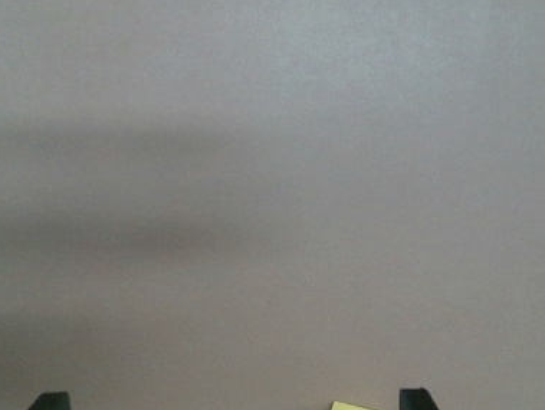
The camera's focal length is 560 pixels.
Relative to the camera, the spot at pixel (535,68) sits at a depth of 550 millimetres.
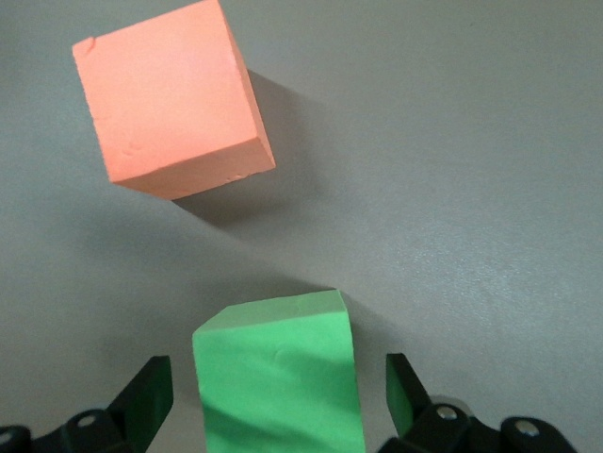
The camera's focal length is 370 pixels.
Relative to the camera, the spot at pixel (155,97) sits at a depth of 143 millimetres.
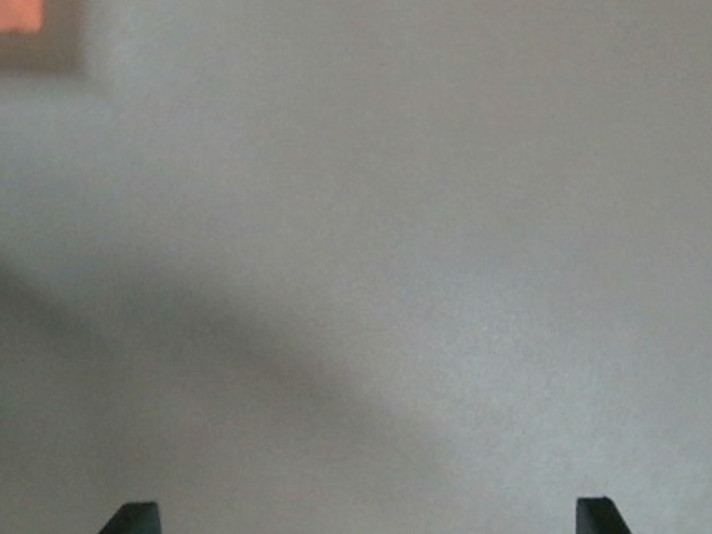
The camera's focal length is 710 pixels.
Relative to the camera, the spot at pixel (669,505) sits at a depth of 347 millimetres.
